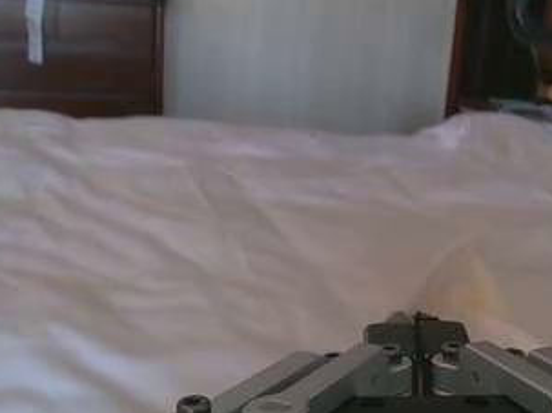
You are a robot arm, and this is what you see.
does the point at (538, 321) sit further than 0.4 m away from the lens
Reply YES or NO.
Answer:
YES
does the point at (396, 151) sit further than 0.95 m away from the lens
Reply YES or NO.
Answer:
YES
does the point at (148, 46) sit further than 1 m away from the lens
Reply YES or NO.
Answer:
YES
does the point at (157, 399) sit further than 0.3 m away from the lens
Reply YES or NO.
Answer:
YES
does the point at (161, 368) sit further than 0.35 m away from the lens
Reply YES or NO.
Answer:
YES
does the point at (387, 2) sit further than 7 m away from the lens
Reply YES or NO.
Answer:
NO
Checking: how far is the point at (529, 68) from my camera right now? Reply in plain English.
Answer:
Its depth is about 3.43 m.
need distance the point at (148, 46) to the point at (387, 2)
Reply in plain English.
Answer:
It's about 1.34 m.
